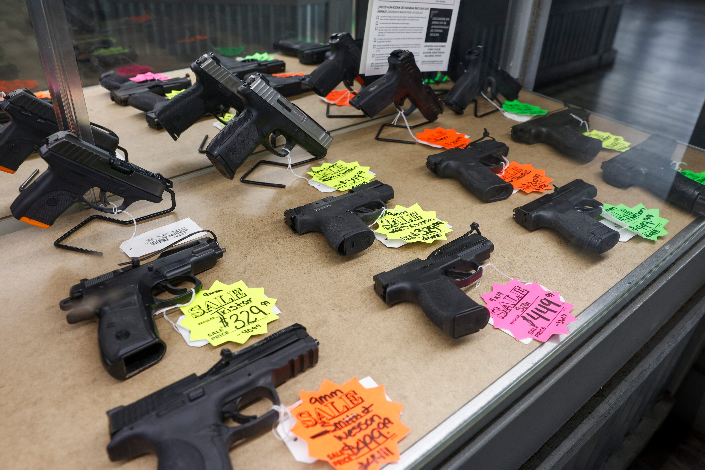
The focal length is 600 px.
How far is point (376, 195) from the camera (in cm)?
60.6
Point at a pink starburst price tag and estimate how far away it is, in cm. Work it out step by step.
Pixel: (528, 310)
Edges: (480, 296), (574, 320)
Apparent size = sqrt((574 - 480)**2 + (320 - 296)**2) = 97 px
True size ~ 8.0 cm
Depth = focal length * true size / apparent size = 600 * 8.0 / 97 = 49.5 cm
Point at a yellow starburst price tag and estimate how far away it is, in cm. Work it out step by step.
Pixel: (228, 313)
Edges: (181, 320), (274, 306)
Apparent size = sqrt((274 - 181)**2 + (320 - 306)**2) = 94 px
True size ~ 7.5 cm
Depth = focal length * true size / apparent size = 600 * 7.5 / 94 = 47.9 cm
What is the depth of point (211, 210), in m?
0.618
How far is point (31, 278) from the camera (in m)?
0.517
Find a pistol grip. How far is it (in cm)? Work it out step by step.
Pixel: (128, 335)
Edges: (123, 289), (132, 376)
Apparent size = sqrt((132 - 123)**2 + (376 - 289)**2) = 87 px
True size ~ 6.3 cm
Depth = focal length * true size / apparent size = 600 * 6.3 / 87 = 43.4 cm
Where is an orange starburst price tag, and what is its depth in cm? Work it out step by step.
Pixel: (443, 138)
Edges: (416, 135), (469, 141)
Apparent size = sqrt((469 - 416)**2 + (141 - 135)**2) = 53 px
True size ~ 7.1 cm
Depth = focal length * true size / apparent size = 600 * 7.1 / 53 = 80.4 cm
